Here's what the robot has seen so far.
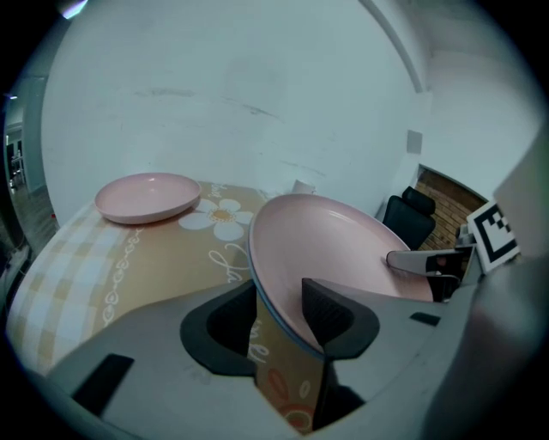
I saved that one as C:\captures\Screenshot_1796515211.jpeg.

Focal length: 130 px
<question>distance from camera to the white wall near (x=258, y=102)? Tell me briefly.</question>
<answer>14 inches or so.</answer>
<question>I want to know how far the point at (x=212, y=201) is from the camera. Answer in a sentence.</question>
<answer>Its depth is about 13 inches.</answer>
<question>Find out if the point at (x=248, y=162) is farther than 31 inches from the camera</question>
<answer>no</answer>
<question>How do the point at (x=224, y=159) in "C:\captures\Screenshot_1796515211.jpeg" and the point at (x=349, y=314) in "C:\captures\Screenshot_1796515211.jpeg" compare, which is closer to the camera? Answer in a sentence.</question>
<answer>That would be the point at (x=349, y=314) in "C:\captures\Screenshot_1796515211.jpeg".</answer>
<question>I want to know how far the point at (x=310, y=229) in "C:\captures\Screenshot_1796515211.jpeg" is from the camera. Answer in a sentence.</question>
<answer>It's roughly 7 inches from the lens.</answer>
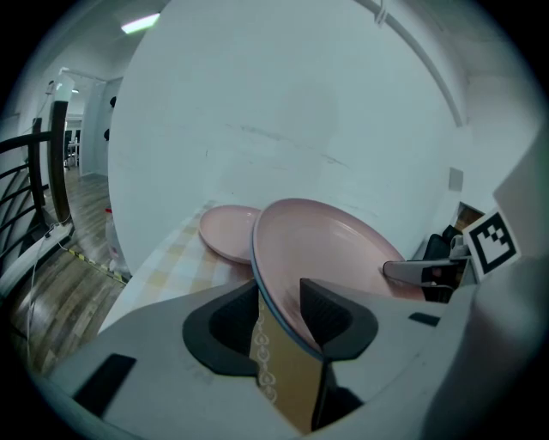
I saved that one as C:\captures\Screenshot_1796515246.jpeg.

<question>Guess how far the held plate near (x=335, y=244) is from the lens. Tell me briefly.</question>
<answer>Looks like 8 inches.</answer>
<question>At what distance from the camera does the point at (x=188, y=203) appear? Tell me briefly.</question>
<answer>Somewhere near 18 inches.</answer>
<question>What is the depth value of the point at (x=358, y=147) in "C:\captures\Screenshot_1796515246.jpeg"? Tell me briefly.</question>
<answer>Depth: 18 inches.</answer>
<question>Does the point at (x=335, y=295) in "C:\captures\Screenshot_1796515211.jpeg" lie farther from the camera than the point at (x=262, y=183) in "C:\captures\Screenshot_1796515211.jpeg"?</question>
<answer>no</answer>
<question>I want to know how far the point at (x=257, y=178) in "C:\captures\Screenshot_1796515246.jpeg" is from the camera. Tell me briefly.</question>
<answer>18 inches, roughly.</answer>
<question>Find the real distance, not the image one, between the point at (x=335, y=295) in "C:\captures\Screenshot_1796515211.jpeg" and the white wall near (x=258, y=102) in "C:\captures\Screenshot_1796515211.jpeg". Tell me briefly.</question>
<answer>Straight line: 21 inches.</answer>
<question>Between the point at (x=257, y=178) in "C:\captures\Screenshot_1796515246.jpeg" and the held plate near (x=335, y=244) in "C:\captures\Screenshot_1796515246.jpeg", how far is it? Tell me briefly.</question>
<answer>Close to 14 inches.</answer>
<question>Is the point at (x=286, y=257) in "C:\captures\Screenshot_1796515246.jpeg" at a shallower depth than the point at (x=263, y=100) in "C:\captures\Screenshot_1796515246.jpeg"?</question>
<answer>yes</answer>
